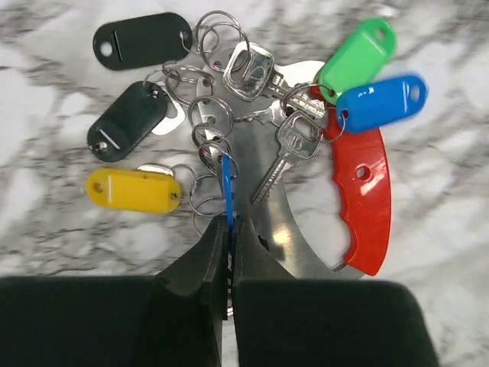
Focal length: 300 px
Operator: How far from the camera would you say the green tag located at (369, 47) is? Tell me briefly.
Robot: The green tag located at (369, 47) sits about 14.4 centimeters away.
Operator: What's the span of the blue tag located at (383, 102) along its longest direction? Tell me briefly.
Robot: 4.7 centimeters or so.
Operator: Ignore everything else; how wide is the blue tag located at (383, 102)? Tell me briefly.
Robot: 2.1 centimeters
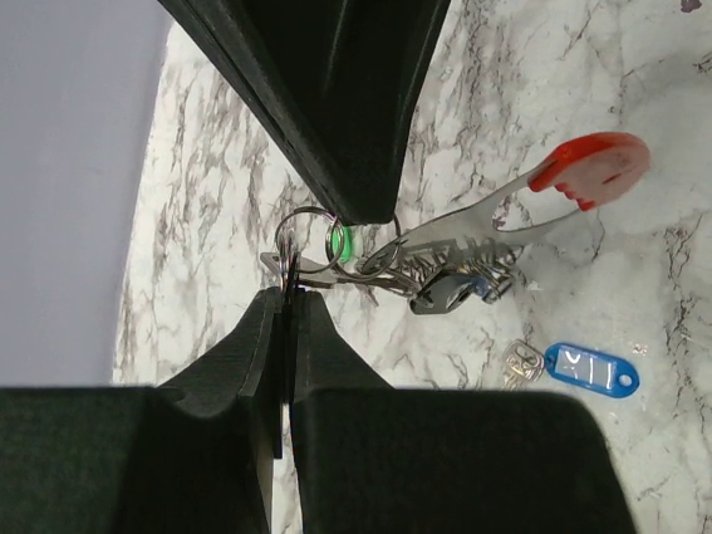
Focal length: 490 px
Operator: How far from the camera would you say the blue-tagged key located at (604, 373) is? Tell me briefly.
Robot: The blue-tagged key located at (604, 373) sits about 27.4 centimeters away.
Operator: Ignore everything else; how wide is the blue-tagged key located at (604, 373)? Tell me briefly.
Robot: 2.2 centimeters
